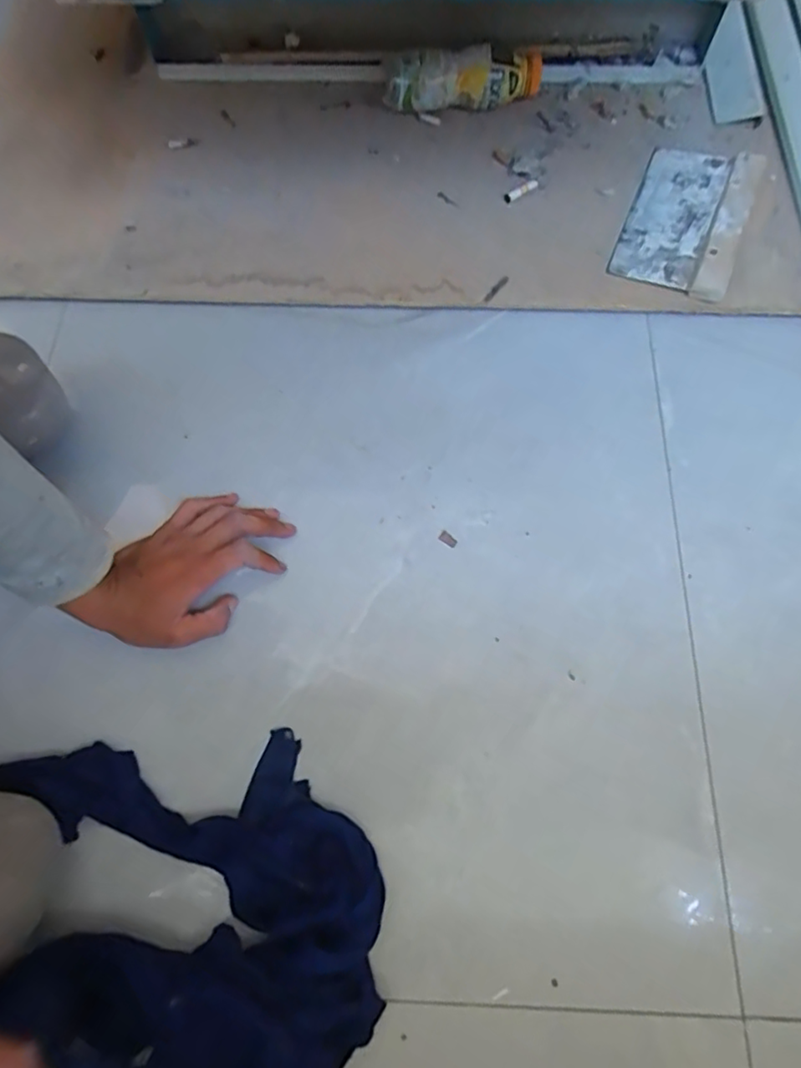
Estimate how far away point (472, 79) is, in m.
0.66
